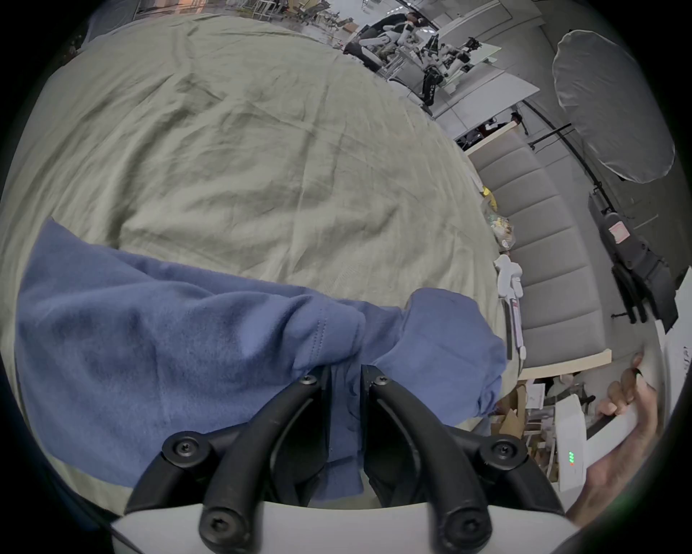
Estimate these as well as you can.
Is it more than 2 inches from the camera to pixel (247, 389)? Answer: Yes
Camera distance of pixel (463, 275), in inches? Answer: Pixel (463, 275) appears at a camera distance of 12.6 inches.
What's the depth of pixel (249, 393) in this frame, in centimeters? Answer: The range from the camera to pixel (249, 393) is 9.4 centimeters.
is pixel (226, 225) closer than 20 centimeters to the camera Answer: Yes
